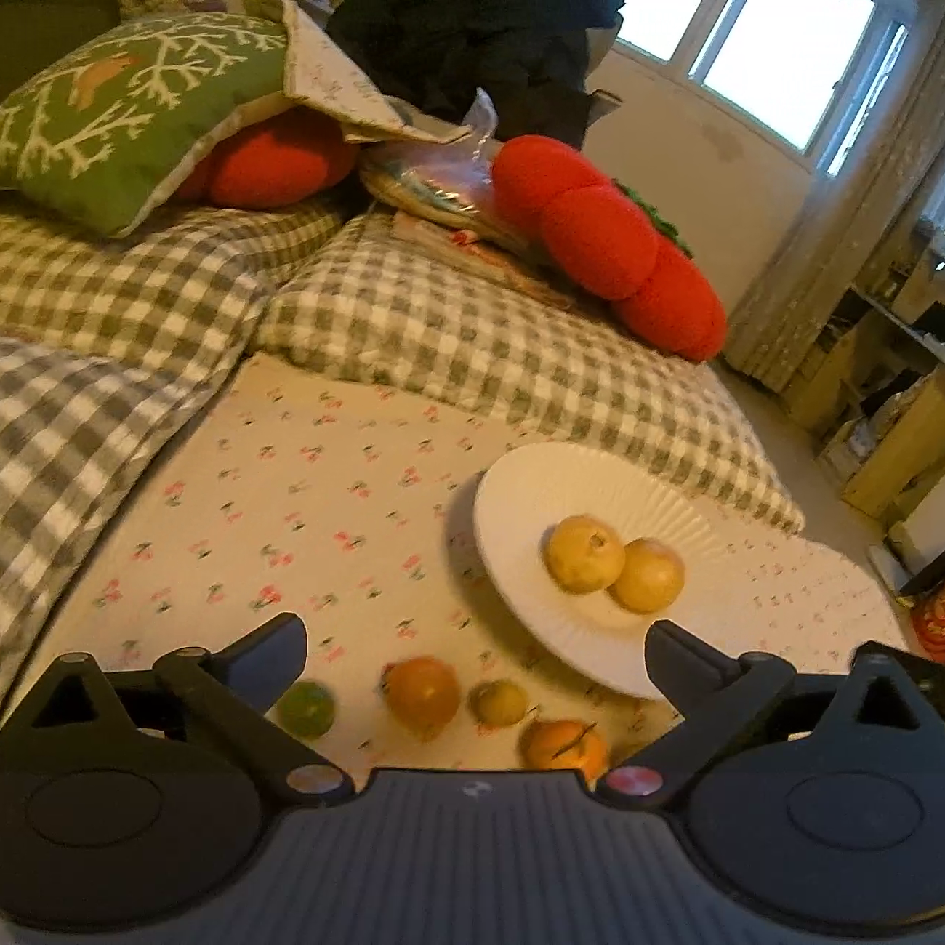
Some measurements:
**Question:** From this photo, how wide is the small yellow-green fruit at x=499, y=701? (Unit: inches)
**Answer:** Roughly 1.2 inches.

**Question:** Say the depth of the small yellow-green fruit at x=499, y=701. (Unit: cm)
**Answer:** 25.6 centimetres or so.

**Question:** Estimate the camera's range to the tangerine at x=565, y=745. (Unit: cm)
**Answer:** 23.9 centimetres or so.

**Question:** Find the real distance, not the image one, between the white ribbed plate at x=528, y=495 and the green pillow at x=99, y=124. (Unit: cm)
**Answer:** Roughly 45.4 centimetres.

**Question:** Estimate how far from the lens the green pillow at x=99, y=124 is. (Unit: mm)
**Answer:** 272 millimetres.

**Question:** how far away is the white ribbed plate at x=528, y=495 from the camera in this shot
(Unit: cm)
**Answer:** Around 36.3 centimetres.

